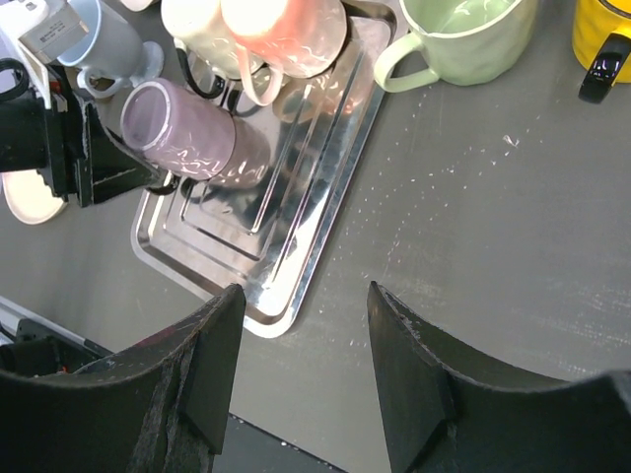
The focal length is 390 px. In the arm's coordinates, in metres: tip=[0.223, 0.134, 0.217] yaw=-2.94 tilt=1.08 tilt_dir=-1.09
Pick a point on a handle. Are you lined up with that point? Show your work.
Handle: at (410, 43)
Where the gripper would land if lowered straight down: (418, 293)
Error right in the image ≈ 0.017 m (measured parallel to the ground, though from here the point appears left of the landing spot)
Error up in the image ≈ 0.174 m
Image right, in the arm's axes = (cos(yaw), sin(yaw)) = (cos(-2.94), sin(-2.94)) = (-0.980, -0.200)
Image up, in the arm's axes = (-sin(yaw), cos(yaw)) = (0.200, -0.980)
Move = error right · image right + error up · image up = 0.017 · (-0.980, -0.200) + 0.174 · (0.200, -0.980) = (0.018, -0.174) m
Target = tip + move = (0.223, 0.134) + (0.018, -0.174) = (0.241, -0.040) m
Distance to move = √(0.018² + (-0.174)²) = 0.175 m
Lined up (within 0.02 m)? 0.175 ≥ 0.02, so no
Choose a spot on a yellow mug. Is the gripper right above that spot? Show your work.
Yellow mug: at (601, 38)
Where the gripper would land if lowered straight down: (418, 293)
Error right in the image ≈ 0.131 m
Error up in the image ≈ 0.156 m
Image right, in the arm's axes = (cos(yaw), sin(yaw)) = (cos(-2.94), sin(-2.94)) = (-0.980, -0.200)
Image up, in the arm's axes = (-sin(yaw), cos(yaw)) = (0.200, -0.980)
Move = error right · image right + error up · image up = 0.131 · (-0.980, -0.200) + 0.156 · (0.200, -0.980) = (-0.097, -0.179) m
Target = tip + move = (0.223, 0.134) + (-0.097, -0.179) = (0.126, -0.045) m
Distance to move = √((-0.097)² + (-0.179)²) = 0.204 m
Lined up (within 0.02 m)? 0.204 ≥ 0.02, so no
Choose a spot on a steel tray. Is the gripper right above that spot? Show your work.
Steel tray: at (209, 236)
Where the gripper would land if lowered straight down: (418, 293)
Error right in the image ≈ -0.233 m
Error up in the image ≈ 0.062 m
Image right, in the arm's axes = (cos(yaw), sin(yaw)) = (cos(-2.94), sin(-2.94)) = (-0.980, -0.200)
Image up, in the arm's axes = (-sin(yaw), cos(yaw)) = (0.200, -0.980)
Move = error right · image right + error up · image up = -0.233 · (-0.980, -0.200) + 0.062 · (0.200, -0.980) = (0.241, -0.014) m
Target = tip + move = (0.223, 0.134) + (0.241, -0.014) = (0.464, 0.120) m
Distance to move = √(0.241² + (-0.014)²) = 0.241 m
Lined up (within 0.02 m)? 0.241 ≥ 0.02, so no
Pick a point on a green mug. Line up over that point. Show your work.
Green mug: at (469, 41)
Where the gripper would land if lowered straight down: (418, 293)
Error right in the image ≈ 0.057 m
Error up in the image ≈ 0.164 m
Image right, in the arm's axes = (cos(yaw), sin(yaw)) = (cos(-2.94), sin(-2.94)) = (-0.980, -0.200)
Image up, in the arm's axes = (-sin(yaw), cos(yaw)) = (0.200, -0.980)
Move = error right · image right + error up · image up = 0.057 · (-0.980, -0.200) + 0.164 · (0.200, -0.980) = (-0.023, -0.172) m
Target = tip + move = (0.223, 0.134) + (-0.023, -0.172) = (0.200, -0.038) m
Distance to move = √((-0.023)² + (-0.172)²) = 0.174 m
Already lined up (within 0.02 m)? 0.174 ≥ 0.02, so no
